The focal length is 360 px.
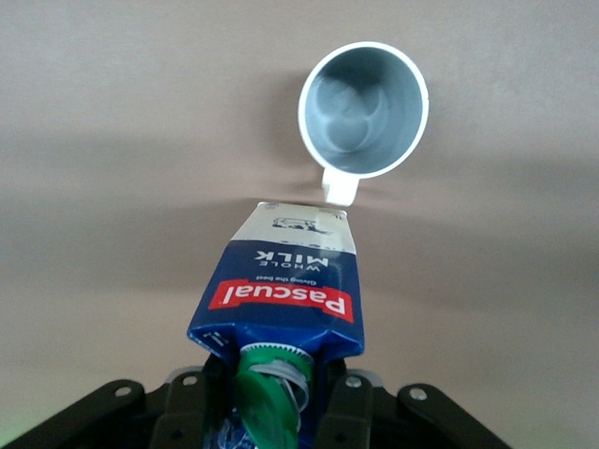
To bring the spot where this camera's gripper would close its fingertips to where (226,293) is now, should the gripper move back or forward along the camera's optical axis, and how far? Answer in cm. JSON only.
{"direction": "back", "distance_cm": 1.8}

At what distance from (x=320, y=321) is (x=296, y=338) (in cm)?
1.1

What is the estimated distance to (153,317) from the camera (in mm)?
385

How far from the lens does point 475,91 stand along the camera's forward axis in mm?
307

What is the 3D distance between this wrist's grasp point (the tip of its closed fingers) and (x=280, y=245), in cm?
5.8

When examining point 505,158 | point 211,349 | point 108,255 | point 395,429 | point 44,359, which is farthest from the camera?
point 44,359

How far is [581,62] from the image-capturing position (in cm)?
29.9

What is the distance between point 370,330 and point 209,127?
0.26 meters

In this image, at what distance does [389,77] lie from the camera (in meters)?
0.27

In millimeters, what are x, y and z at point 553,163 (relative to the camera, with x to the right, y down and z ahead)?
(228, -59, 326)

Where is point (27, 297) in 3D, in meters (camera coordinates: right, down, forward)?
(-0.290, 0.073, 0.380)

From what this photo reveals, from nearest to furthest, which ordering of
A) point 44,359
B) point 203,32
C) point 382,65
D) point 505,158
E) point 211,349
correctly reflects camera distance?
1. point 211,349
2. point 382,65
3. point 203,32
4. point 505,158
5. point 44,359

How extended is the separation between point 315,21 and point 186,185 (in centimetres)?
18.0

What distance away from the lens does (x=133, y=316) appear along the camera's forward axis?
0.39 meters

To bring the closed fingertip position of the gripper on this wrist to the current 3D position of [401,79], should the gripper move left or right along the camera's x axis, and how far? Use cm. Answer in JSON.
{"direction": "right", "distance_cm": 8.0}

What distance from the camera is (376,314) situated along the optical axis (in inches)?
14.98

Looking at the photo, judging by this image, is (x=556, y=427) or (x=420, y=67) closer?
(x=420, y=67)

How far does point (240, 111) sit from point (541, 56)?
0.841 feet

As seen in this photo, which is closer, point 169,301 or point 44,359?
point 169,301

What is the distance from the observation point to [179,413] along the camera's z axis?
0.09 metres

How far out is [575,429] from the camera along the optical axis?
427 mm

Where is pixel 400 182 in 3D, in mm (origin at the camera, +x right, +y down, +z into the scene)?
(90, -42, 333)

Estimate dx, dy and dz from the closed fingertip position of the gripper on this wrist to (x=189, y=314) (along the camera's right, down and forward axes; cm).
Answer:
(-10.9, 2.9, 21.9)

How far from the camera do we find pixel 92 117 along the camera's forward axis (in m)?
0.32

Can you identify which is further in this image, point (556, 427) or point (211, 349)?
point (556, 427)

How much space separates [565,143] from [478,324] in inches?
7.62

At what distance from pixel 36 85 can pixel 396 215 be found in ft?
1.11
